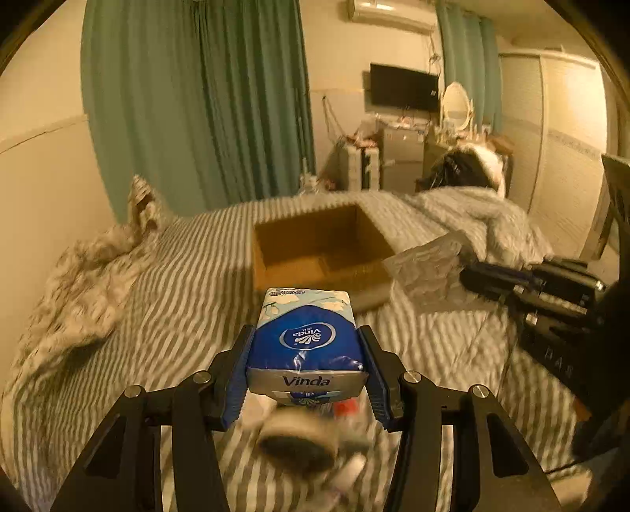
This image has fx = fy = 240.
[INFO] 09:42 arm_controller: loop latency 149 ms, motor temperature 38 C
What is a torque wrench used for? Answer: A torque wrench is used to tighten a bolt or nut to a specific torque.
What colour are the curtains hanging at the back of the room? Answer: Muted bluish green
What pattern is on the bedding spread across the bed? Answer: Light and dark stripes
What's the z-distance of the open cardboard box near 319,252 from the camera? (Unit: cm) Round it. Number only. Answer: 53
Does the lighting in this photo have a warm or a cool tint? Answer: Warm
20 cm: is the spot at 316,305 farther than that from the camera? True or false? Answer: false
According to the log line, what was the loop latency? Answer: The loop latency was 149 ms.
